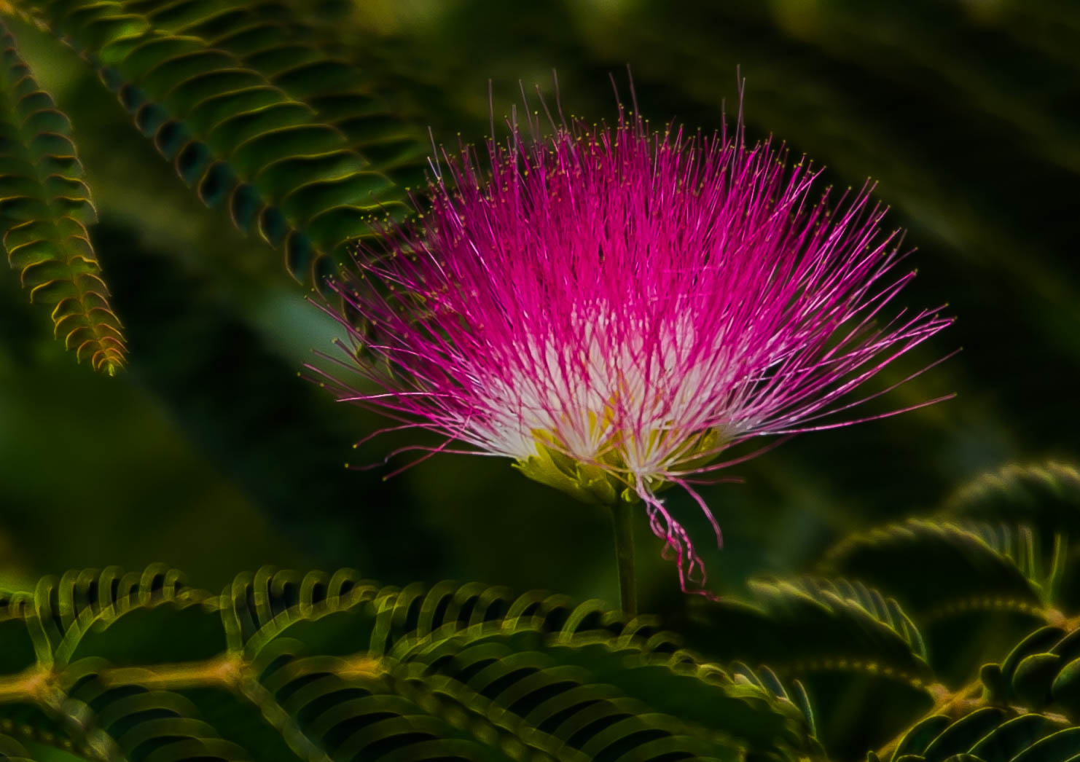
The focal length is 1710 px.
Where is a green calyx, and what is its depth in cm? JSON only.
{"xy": [606, 470], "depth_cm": 13.8}
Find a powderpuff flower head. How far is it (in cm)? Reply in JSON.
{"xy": [627, 311], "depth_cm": 14.3}
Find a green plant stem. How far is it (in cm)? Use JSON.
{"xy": [625, 556], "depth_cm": 13.7}
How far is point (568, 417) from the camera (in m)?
0.141
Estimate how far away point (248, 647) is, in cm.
11.7
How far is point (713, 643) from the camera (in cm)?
15.1
